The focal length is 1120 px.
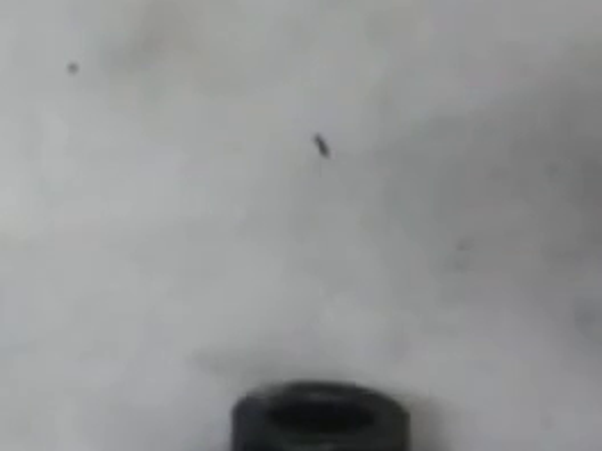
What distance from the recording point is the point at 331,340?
0.117 m

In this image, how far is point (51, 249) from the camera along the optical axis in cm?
11.5

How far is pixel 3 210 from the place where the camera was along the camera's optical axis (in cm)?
11.4

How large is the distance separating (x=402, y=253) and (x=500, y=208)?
0.011 metres

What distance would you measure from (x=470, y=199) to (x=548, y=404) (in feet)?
0.078

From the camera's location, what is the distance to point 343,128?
4.47 inches

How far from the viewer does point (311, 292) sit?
4.58 inches

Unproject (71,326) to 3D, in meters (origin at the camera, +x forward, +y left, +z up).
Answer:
(0.116, 0.024, -0.011)

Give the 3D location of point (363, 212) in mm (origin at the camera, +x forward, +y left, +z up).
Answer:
(115, -6, 1)

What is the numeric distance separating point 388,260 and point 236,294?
0.64 inches

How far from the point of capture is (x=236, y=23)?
112mm

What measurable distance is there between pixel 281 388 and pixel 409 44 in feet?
0.123

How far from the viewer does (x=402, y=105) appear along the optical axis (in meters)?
0.113

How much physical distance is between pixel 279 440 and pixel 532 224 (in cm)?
3.5

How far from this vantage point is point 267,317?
11.7 centimetres

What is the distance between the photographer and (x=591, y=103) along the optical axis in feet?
0.373

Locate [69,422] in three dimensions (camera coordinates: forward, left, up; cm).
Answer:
(11.8, 2.4, -2.1)

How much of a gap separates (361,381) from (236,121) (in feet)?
0.100
